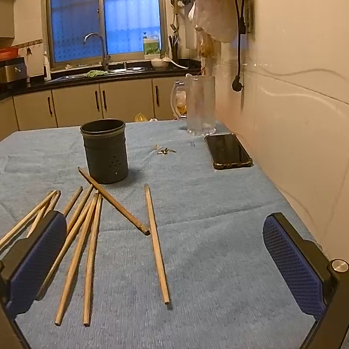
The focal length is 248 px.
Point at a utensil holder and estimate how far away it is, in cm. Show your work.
Pixel: (106, 151)
Edges: (85, 155), (126, 147)
Size in pixels = sqrt((126 - 85)^2 + (155 - 147)^2) = 42 px
Physical size: about 7.3 cm
Depth = focal length * physical size / size in pixels = 248 * 7.3 / 42 = 43.1 cm
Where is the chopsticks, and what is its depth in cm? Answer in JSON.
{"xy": [82, 240], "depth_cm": 29.0}
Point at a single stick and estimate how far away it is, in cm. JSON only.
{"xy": [156, 243], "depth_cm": 27.9}
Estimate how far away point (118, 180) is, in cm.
43.8
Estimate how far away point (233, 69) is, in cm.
92.9
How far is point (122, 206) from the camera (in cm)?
35.9
